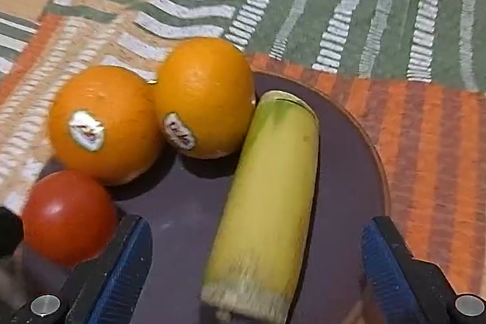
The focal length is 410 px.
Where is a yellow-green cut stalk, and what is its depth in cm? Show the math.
Position in the image: (270, 204)
Edge pixels: (228, 195), (311, 218)
Span in pixels = sqrt((311 - 228)^2 + (218 - 195)^2) = 86 px
Actual span ≈ 3.7 cm
Depth = focal length * actual span / span in pixels = 410 * 3.7 / 86 = 17.6 cm
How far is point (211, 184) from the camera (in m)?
0.22
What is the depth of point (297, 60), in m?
0.28
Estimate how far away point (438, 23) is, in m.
0.29
